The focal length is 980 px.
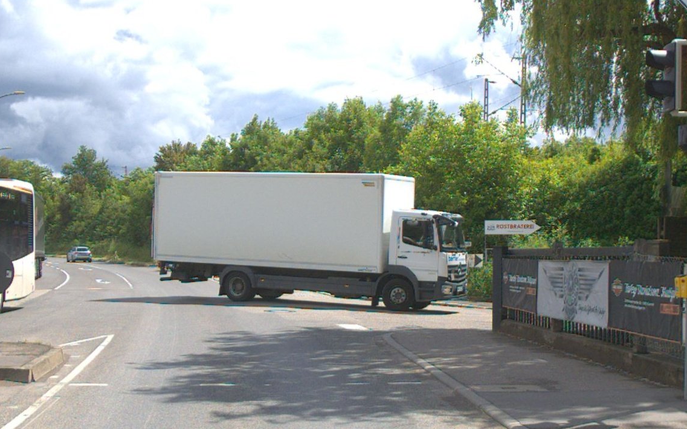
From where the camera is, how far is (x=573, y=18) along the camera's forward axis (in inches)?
647

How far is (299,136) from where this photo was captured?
51.0 metres

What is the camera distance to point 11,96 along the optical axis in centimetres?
5701

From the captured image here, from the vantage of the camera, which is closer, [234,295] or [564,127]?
[564,127]

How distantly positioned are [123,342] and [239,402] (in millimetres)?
6426

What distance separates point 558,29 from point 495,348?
8.01 metres

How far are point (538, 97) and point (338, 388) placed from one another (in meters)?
10.9

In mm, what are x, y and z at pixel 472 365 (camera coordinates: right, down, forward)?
(1574, 1759, 11985)

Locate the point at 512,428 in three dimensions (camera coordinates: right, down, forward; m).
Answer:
(1.42, 1.71, 8.23)

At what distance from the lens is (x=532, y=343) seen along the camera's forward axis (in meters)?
14.6

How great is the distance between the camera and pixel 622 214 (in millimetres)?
36378

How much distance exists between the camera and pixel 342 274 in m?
27.0

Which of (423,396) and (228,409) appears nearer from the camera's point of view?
(228,409)

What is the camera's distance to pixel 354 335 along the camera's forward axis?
1706 centimetres

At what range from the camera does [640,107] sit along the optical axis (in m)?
19.4

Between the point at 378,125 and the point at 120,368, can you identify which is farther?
the point at 378,125

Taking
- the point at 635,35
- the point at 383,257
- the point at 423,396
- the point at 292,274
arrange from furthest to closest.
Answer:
the point at 292,274, the point at 383,257, the point at 635,35, the point at 423,396

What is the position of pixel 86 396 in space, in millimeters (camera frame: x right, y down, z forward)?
(-2557, 1724, 9556)

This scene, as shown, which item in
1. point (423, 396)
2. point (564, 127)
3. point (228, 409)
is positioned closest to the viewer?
point (228, 409)

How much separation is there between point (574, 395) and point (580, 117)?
488 inches

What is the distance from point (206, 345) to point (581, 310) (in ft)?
18.3

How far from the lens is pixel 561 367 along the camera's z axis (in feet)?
38.4

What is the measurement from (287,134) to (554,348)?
44.0 meters
